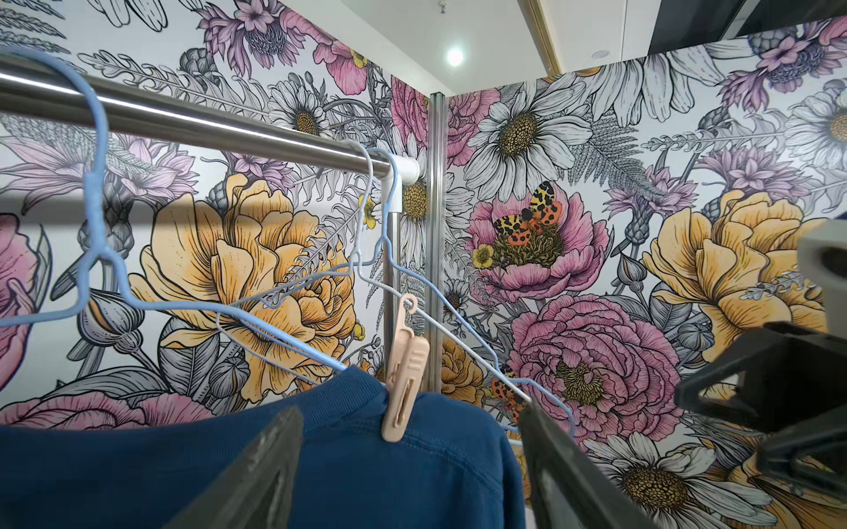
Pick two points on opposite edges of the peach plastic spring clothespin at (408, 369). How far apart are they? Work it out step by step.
Physical size: about 2.1 cm
Endpoints: (388, 366), (423, 372)
Apparent size = sqrt((423 - 388)^2 + (372 - 366)^2) = 36 px
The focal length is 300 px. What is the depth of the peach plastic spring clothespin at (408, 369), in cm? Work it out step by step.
Distance from the camera = focal length * physical size / apparent size = 300 * 2.1 / 36 = 17.5 cm
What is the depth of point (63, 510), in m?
0.13
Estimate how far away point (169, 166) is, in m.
0.34
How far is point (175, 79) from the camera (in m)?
0.34
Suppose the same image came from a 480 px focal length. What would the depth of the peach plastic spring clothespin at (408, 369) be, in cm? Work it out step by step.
Distance from the camera = focal length * physical size / apparent size = 480 * 2.1 / 36 = 28.0 cm
